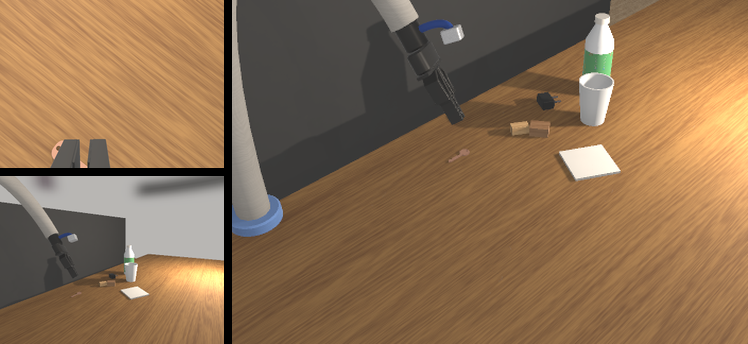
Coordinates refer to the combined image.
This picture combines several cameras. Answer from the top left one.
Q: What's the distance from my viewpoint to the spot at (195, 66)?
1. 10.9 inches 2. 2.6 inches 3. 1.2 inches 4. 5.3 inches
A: 1
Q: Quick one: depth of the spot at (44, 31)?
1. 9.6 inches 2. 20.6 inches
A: 1
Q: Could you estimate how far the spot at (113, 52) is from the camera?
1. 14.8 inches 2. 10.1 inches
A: 2
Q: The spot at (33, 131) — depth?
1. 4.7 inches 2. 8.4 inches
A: 2
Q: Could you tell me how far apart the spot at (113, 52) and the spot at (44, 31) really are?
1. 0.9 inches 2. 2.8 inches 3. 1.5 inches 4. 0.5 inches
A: 2
